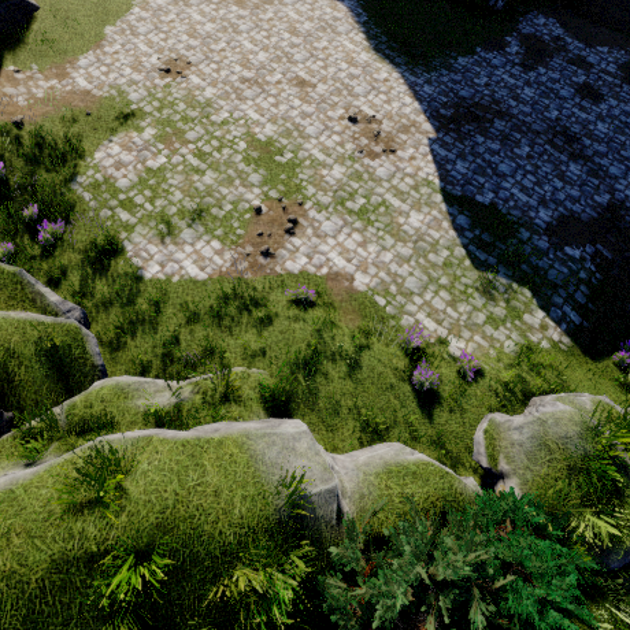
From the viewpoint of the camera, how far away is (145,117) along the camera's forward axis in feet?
44.2

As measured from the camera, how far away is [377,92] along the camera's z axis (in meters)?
15.0

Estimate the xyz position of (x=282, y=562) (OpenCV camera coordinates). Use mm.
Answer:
(-450, 3176, 6054)

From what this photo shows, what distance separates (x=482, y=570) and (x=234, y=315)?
6.88 m

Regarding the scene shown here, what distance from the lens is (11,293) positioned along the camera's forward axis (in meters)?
8.96

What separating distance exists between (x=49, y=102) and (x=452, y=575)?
16362 millimetres

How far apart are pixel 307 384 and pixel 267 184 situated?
6275mm

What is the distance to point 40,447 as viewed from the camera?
7344mm

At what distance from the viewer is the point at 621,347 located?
1201cm

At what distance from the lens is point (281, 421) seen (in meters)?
7.66

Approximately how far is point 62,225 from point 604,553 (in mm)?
13385

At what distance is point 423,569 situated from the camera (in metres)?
6.24

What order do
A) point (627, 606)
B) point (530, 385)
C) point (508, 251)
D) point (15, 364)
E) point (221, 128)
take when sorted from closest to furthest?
point (627, 606) < point (15, 364) < point (530, 385) < point (508, 251) < point (221, 128)

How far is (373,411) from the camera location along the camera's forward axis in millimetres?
9728

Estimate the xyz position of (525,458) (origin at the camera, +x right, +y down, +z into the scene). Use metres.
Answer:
(3.56, 2.40, 8.16)

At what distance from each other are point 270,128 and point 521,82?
32.8 ft

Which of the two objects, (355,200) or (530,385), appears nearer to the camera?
(530,385)

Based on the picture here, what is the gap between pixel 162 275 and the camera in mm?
11092

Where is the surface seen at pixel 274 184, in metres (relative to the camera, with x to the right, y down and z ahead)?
(-1.23, -3.96, 12.77)

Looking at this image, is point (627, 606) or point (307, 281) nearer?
point (627, 606)

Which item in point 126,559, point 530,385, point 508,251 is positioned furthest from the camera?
point 508,251

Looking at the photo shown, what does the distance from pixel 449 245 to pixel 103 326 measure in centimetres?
939

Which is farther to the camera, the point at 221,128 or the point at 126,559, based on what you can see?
the point at 221,128
